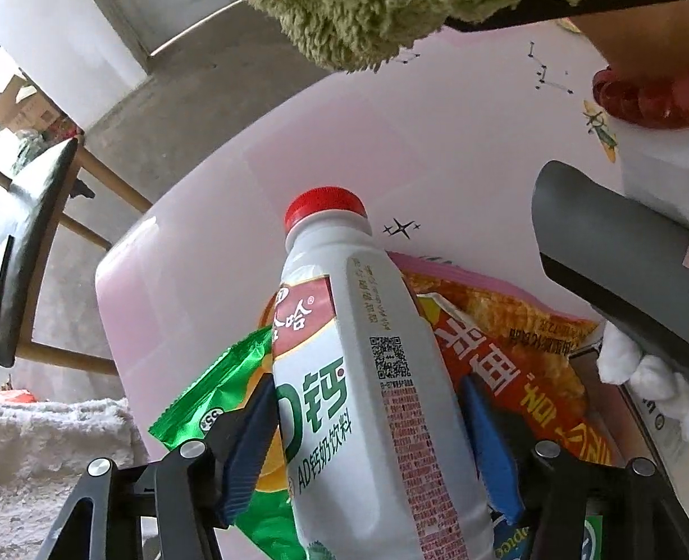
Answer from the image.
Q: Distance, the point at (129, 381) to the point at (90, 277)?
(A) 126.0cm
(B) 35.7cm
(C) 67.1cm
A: A
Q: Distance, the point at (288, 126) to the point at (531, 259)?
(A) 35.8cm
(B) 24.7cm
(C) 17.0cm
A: C
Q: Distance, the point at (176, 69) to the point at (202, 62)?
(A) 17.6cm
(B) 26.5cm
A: A
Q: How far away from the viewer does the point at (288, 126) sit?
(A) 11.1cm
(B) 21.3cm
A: B
